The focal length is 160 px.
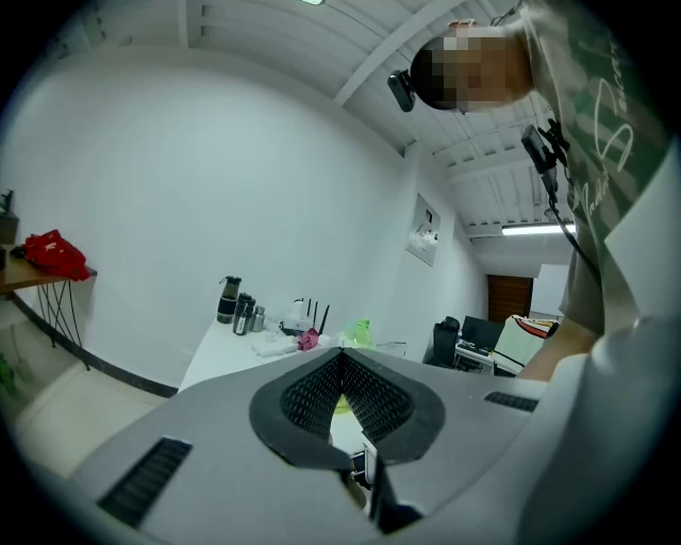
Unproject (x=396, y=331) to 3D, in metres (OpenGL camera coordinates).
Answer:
(0.481, -0.525, -1.295)

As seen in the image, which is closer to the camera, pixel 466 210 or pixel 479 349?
pixel 479 349

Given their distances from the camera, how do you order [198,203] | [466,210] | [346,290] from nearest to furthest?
[198,203] < [346,290] < [466,210]

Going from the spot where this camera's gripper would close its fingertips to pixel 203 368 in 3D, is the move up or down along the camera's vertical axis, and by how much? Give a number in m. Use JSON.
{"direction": "down", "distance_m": 0.255}

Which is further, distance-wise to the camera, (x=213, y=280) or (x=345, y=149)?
(x=345, y=149)

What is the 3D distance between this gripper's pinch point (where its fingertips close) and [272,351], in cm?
64.5

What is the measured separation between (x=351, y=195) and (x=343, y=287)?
0.754m

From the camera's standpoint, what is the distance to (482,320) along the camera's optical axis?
5.777 feet

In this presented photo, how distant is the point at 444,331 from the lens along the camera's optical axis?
64.75 inches

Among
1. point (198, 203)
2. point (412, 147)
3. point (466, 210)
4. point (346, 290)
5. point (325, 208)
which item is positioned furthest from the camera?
point (466, 210)

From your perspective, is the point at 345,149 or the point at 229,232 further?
the point at 345,149

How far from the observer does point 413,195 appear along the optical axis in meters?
1.326

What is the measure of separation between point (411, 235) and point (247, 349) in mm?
1404

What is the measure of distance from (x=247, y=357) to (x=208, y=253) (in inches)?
26.01

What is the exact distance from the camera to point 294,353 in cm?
66.8

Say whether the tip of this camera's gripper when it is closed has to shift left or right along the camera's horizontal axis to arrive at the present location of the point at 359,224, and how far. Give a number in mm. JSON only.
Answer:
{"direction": "right", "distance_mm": 144}

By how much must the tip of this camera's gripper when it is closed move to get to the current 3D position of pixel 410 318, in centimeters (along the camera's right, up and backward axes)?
(63.4, -39.0, -127.0)

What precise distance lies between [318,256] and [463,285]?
285.0 cm

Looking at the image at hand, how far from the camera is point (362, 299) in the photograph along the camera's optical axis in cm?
134.1

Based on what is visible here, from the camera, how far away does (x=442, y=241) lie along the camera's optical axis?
1.592 metres

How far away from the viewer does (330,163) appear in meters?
1.123

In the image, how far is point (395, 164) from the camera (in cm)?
148.3

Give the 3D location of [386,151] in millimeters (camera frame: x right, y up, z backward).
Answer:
(483, 1249, -1419)

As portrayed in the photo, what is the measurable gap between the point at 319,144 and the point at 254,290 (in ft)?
3.894

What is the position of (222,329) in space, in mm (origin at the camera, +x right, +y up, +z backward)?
(-577, -288, -659)

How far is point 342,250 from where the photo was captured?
1.223m

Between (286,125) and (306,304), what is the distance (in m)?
1.360
